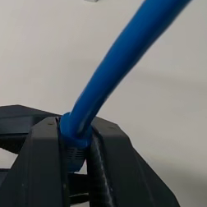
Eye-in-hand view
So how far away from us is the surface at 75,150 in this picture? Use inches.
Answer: approx. 3.4 inches
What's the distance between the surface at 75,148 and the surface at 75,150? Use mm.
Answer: approx. 1 millimetre
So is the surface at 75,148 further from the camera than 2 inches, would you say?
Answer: yes
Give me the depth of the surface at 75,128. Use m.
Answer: approx. 0.081 metres
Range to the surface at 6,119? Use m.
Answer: approx. 0.128 metres
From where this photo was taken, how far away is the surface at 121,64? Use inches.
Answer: approx. 2.6 inches
